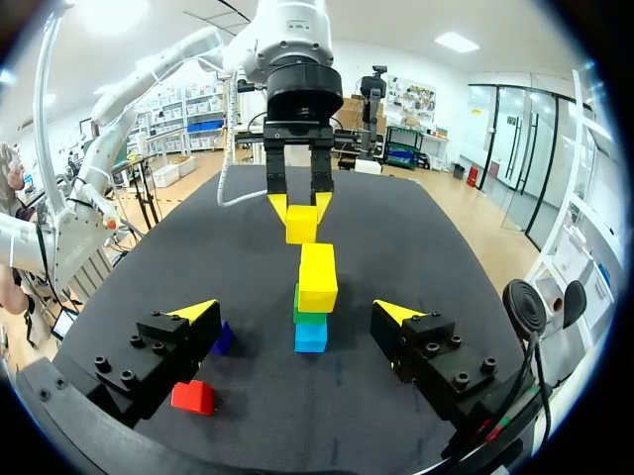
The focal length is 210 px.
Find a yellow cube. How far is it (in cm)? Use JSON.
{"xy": [300, 217], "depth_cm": 21.2}
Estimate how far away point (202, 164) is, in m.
3.325
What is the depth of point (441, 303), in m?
0.237
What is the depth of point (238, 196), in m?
0.487
